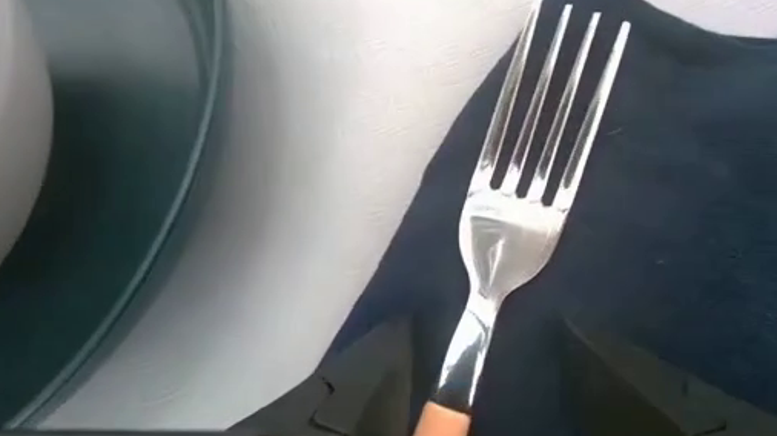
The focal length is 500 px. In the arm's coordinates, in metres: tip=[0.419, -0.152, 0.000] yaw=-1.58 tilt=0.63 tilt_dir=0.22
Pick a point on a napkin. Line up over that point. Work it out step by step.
Napkin: pixel (742, 241)
Going straight down, the gripper lands at: (485, 329)
Offset right in the picture ~ 0.055 m
Offset up in the picture ~ 0.018 m
Picture right, in the arm's axes = (cos(yaw), sin(yaw)) = (cos(-1.58), sin(-1.58)) = (-0.009, -1.000)
Picture up, in the arm's axes = (-sin(yaw), cos(yaw)) = (1.000, -0.009)
Move = offset right * picture right + offset up * picture up = 0.055 * (-0.009, -1.000) + 0.018 * (1.000, -0.009) = (0.018, -0.055) m
Goal = tip + move = (0.419, -0.152) + (0.018, -0.055) = (0.437, -0.207) m
Distance to move = sqrt(0.018**2 + (-0.055)**2) = 0.058 m
Already lined up (within 0.02 m)? 0.058 >= 0.02, so no
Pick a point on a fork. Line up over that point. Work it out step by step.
Fork: pixel (504, 241)
Going straight down, the gripper lands at: (485, 329)
Offset right in the picture ~ 0.005 m
Offset up in the picture ~ 0.019 m
Picture right, in the arm's axes = (cos(yaw), sin(yaw)) = (cos(-1.58), sin(-1.58)) = (-0.009, -1.000)
Picture up, in the arm's axes = (-sin(yaw), cos(yaw)) = (1.000, -0.009)
Move = offset right * picture right + offset up * picture up = 0.005 * (-0.009, -1.000) + 0.019 * (1.000, -0.009) = (0.019, -0.005) m
Goal = tip + move = (0.419, -0.152) + (0.019, -0.005) = (0.438, -0.157) m
Distance to move = sqrt(0.019**2 + (-0.005)**2) = 0.01965 m
Already lined up (within 0.02 m)? 0.01965 < 0.02, so yes
